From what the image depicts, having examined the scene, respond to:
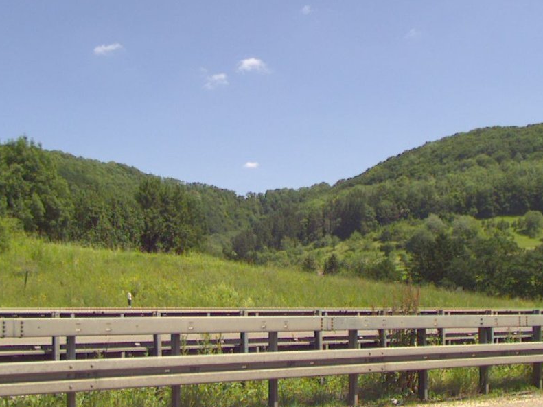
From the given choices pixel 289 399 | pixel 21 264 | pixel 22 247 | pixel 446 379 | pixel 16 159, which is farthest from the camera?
pixel 16 159

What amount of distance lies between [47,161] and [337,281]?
95.6 ft

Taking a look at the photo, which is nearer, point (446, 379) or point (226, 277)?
point (446, 379)

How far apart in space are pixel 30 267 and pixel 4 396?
2496 cm

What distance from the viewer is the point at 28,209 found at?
53.1 metres

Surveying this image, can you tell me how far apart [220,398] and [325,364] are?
135 cm

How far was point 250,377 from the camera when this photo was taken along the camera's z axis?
9238mm

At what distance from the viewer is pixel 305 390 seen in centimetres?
896

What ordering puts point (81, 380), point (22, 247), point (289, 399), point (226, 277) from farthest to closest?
1. point (226, 277)
2. point (22, 247)
3. point (289, 399)
4. point (81, 380)

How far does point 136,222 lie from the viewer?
215ft

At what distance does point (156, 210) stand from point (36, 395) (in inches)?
2478

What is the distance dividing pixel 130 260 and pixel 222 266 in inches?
204

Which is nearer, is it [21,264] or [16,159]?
[21,264]

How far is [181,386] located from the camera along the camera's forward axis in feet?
25.6

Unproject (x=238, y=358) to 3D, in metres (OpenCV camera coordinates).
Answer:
(-0.38, 1.71, 7.65)

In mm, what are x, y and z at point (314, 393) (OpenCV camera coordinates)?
(570, 2424, 8851)

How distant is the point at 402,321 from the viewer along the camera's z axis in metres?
9.50

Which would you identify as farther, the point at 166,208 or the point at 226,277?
the point at 166,208

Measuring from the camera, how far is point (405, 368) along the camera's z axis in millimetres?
9840

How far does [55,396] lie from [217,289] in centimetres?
2589

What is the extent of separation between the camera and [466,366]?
1068 cm

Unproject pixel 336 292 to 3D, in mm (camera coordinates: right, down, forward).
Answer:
(3460, 4713, 37315)

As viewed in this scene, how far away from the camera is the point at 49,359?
20.6 ft
